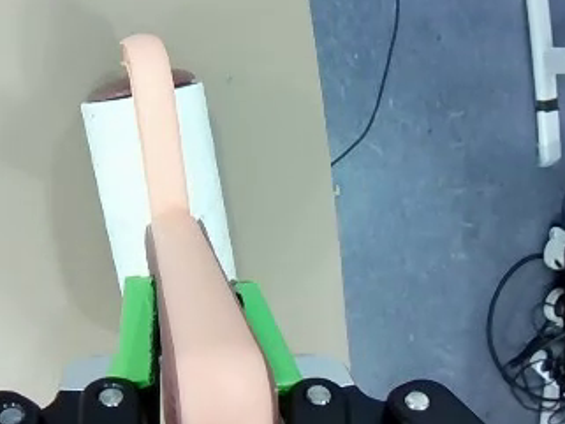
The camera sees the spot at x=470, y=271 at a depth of 1.42 m.
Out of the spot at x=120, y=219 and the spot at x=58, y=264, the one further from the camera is the spot at x=58, y=264.
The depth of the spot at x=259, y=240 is 0.28 m.
